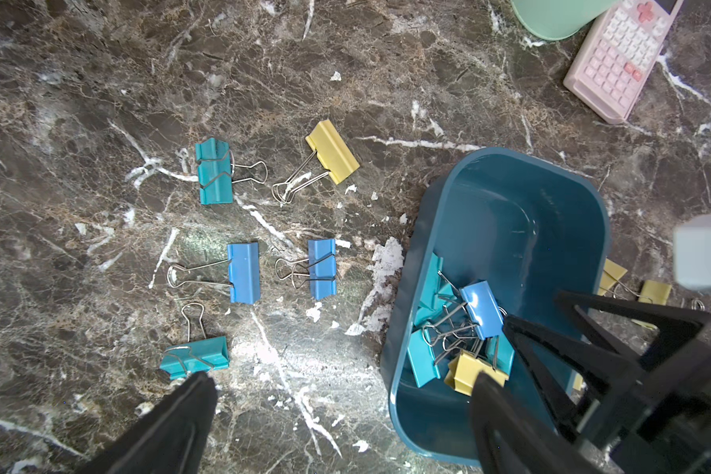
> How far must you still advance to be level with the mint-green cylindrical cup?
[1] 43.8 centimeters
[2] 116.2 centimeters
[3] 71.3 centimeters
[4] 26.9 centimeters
[4] 26.9 centimeters
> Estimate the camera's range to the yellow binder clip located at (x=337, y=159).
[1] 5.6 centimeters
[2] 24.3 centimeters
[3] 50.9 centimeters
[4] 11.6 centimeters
[2] 24.3 centimeters
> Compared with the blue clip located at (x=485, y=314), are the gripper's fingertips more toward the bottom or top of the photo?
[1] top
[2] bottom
[2] bottom
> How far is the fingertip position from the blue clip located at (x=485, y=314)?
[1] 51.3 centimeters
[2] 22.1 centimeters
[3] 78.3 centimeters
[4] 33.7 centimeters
[2] 22.1 centimeters
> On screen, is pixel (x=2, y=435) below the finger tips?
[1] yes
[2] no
[1] yes
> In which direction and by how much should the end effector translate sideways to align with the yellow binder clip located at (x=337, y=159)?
Left by 0.3 centimeters
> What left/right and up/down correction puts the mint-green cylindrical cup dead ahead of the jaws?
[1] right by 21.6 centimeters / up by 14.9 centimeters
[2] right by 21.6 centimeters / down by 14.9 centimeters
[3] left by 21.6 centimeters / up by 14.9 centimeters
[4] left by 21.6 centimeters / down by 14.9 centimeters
[1] right by 21.6 centimeters / up by 14.9 centimeters
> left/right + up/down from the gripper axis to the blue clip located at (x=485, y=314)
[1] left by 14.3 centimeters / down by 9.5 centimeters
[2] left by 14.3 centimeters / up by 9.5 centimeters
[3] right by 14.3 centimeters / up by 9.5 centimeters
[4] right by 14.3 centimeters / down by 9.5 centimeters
[4] right by 14.3 centimeters / down by 9.5 centimeters
